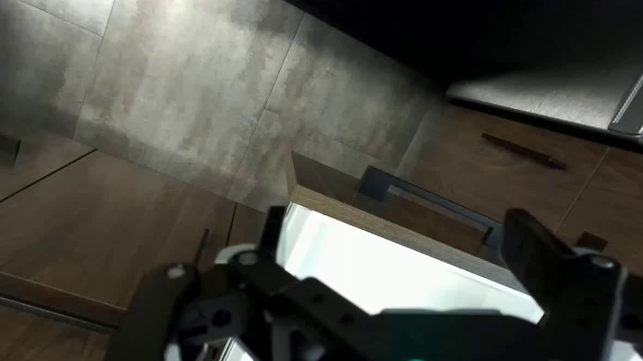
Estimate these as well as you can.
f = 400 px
When the surface at [362, 217] and the surface at [46, 13] are compared by distance to the camera, the closer is the surface at [362, 217].
The surface at [100, 138] has a depth from the camera of 113cm.
The distance between the lens and the surface at [30, 0] is 101cm.
The surface at [516, 350] appears at a camera distance of 8cm.
The scene depth at the surface at [469, 127] is 99cm.
